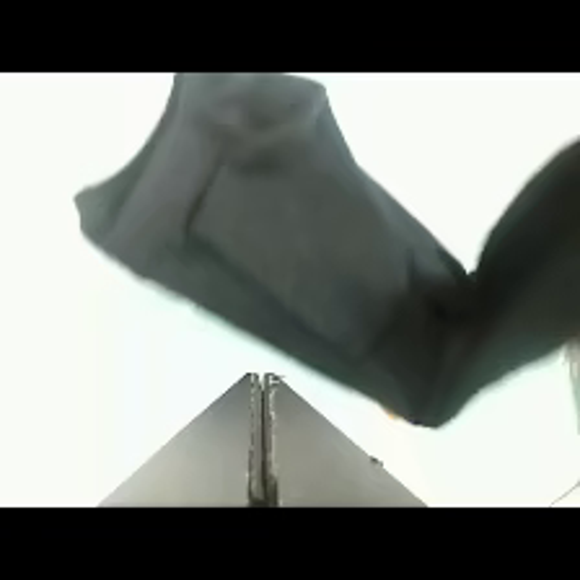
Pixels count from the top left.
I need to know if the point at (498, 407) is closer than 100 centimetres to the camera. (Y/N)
Y
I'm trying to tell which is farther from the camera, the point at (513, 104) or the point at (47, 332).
the point at (513, 104)
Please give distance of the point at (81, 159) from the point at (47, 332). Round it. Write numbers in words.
ten centimetres
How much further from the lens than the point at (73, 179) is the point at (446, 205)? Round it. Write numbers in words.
twenty-one centimetres
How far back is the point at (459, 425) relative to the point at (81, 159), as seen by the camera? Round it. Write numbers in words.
twenty-four centimetres
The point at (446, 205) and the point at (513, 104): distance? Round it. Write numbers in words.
fourteen centimetres
